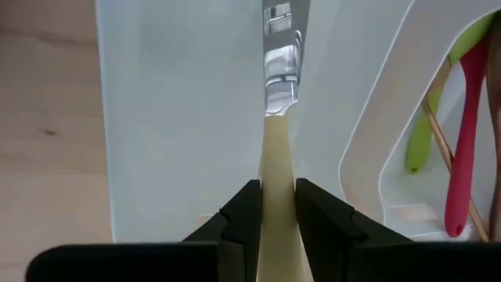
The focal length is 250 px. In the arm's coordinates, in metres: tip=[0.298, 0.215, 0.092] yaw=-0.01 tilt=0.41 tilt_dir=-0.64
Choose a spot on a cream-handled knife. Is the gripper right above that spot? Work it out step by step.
Cream-handled knife: at (279, 149)
Going straight down, the gripper lands at: (223, 101)
Offset right in the picture: about 0.001 m
Offset up in the picture: about 0.019 m (measured parallel to the ground, though from here the point appears below the landing spot)
Picture right, in the arm's axes = (cos(yaw), sin(yaw)) = (cos(-0.01), sin(-0.01)) = (1.000, -0.010)
Picture up, in the arm's axes = (-sin(yaw), cos(yaw)) = (0.010, 1.000)
Move = offset right * picture right + offset up * picture up = 0.001 * (1.000, -0.010) + 0.019 * (0.010, 1.000) = (0.001, 0.019) m
Target = tip + move = (0.298, 0.215) + (0.001, 0.019) = (0.299, 0.234) m
Distance to move = sqrt(0.001^2 + 0.019^2) = 0.019 m
Lined up (within 0.02 m)? 0.019 < 0.02, so yes
